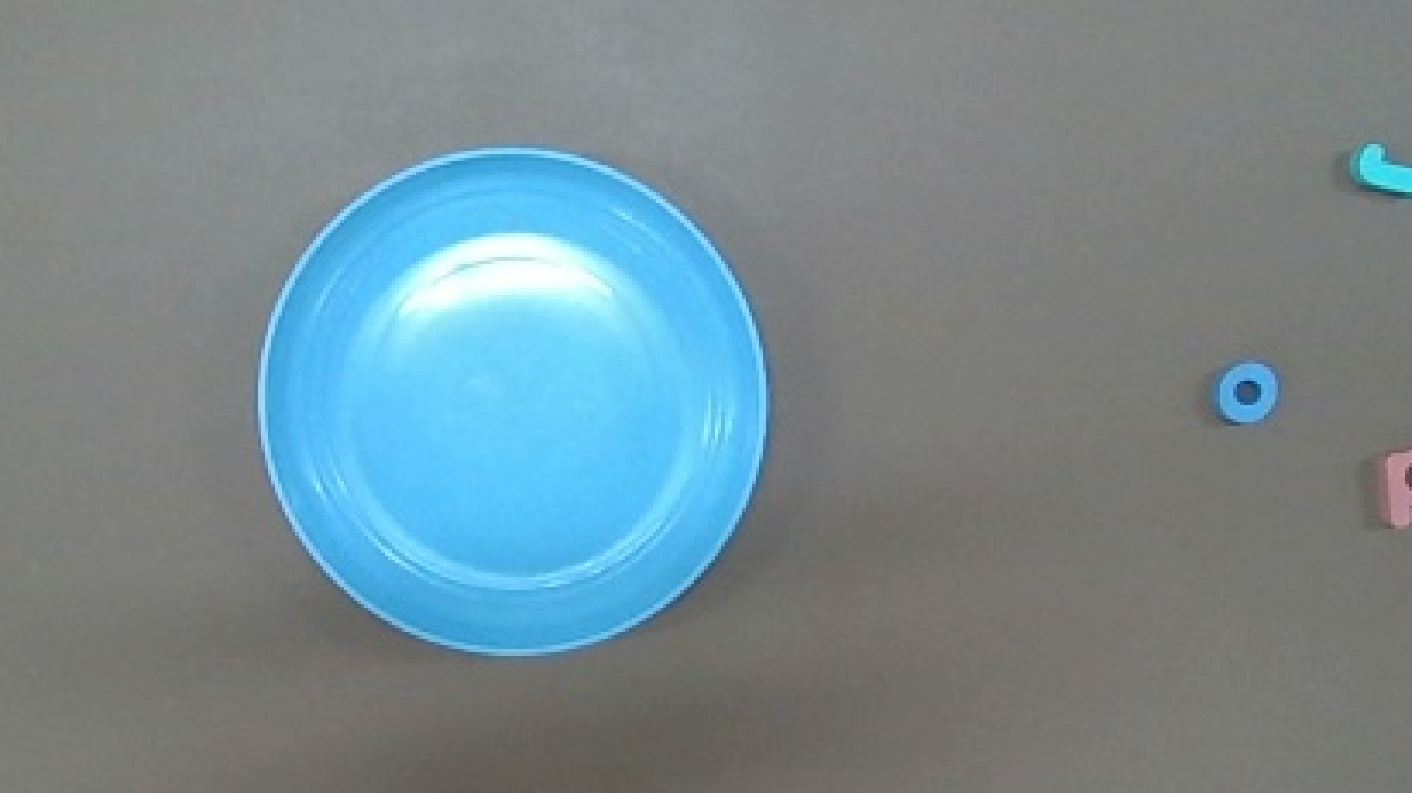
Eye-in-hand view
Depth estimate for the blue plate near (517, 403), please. Around 53.6 cm
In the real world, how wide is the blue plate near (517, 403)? Around 19.7 cm
